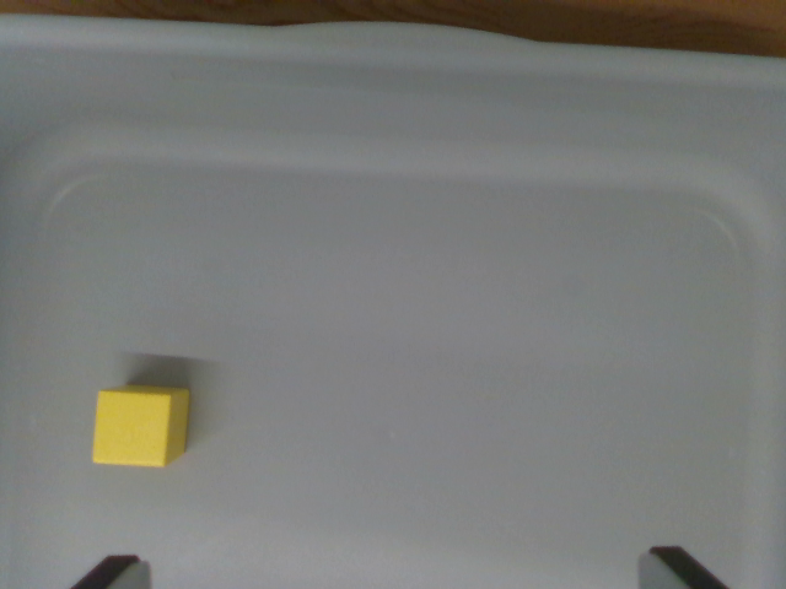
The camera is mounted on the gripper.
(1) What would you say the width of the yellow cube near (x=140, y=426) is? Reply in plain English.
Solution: Close to 2.3 inches.
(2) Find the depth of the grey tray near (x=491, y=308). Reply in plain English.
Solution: About 19.9 inches from the camera.
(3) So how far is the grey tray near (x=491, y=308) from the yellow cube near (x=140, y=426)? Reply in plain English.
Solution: 9.3 inches or so.
